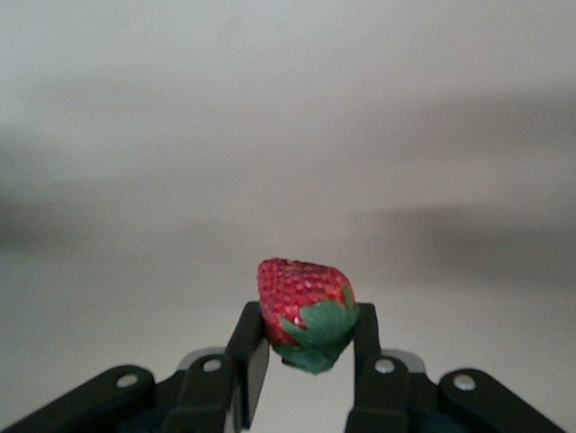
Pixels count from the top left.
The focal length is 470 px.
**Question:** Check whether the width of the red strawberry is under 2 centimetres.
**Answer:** No.

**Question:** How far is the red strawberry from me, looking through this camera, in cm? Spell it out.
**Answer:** Fourteen centimetres.

